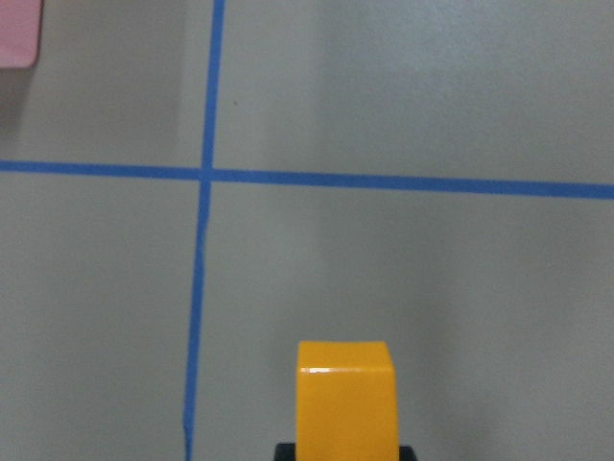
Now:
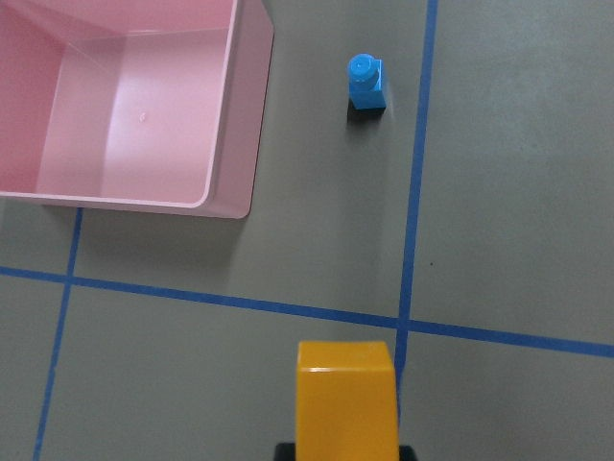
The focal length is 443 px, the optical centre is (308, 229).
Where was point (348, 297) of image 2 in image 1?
[148, 149]
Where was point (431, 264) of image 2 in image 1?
[236, 104]
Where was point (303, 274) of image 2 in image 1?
[99, 126]
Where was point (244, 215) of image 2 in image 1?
[31, 62]
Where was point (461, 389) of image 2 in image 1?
[265, 240]
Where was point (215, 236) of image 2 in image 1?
[1, 90]
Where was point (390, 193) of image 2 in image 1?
[193, 24]
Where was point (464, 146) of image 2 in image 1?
out of view
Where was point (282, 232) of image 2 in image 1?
[75, 80]
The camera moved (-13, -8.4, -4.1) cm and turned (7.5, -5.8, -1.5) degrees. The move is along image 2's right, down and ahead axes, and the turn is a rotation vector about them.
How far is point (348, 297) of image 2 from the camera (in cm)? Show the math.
Match in image 1: (148, 149)
Lens distortion: small
With the camera's turn undone = (148, 149) rotated by (-7.5, 5.8, 1.5) degrees = (200, 206)
Disparity in x = 200 − 348 = -148 px
Pixels from centre = 200 − 308 = -108 px
Depth = (focal length × move right − pixels from centre × move ahead) ÷ disparity = (443 × (-13) − (-108) × (-4.1)) ÷ (-148) = (-5759 − 442.8) ÷ (-148) = -6201.8 ÷ (-148) = 41.9 cm
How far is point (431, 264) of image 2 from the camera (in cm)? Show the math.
Match in image 1: (236, 104)
Lens distortion: small
With the camera's turn undone = (236, 104) rotated by (-7.5, 5.8, 1.5) degrees = (285, 165)
Disparity in x = 285 − 431 = -146 px
Pixels from centre = 285 − 308 = -23 px
Depth = (focal length × move right − pixels from centre × move ahead) ÷ disparity = (443 × (-13) − (-23) × (-4.1)) ÷ (-146) = (-5759 − 94.3) ÷ (-146) = -5853.3 ÷ (-146) = 40.1 cm
